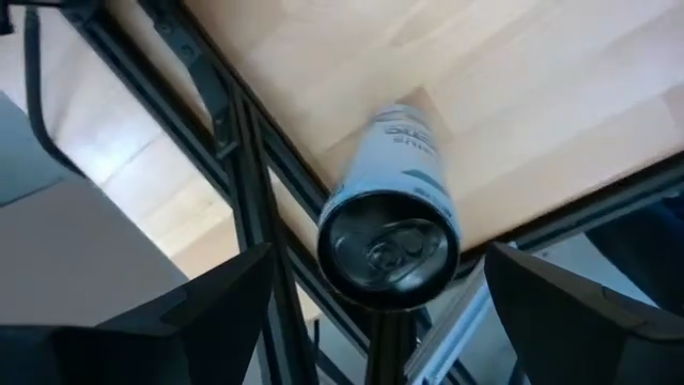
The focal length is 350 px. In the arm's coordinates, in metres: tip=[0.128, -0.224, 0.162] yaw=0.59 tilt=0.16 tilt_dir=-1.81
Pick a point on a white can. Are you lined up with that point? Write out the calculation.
White can: at (394, 218)
Spot straight below the gripper: (379, 217)
Offset right in the image ≈ 0.005 m
Offset up in the image ≈ 0.000 m
Image right, in the arm's axes = (cos(yaw), sin(yaw)) = (cos(0.59), sin(0.59)) = (0.831, 0.556)
Image up, in the arm's axes = (-sin(yaw), cos(yaw)) = (-0.556, 0.831)
Move = offset right × image right + offset up × image up = 0.005 × (0.831, 0.556) + 0.000 × (-0.556, 0.831) = (0.004, 0.003) m
Target = tip + move = (0.128, -0.224) + (0.004, 0.003) = (0.132, -0.221) m
Length of the move = √(0.004² + 0.003²) = 0.005 m
Lined up (within 0.02 m)? 0.005 < 0.02, so yes
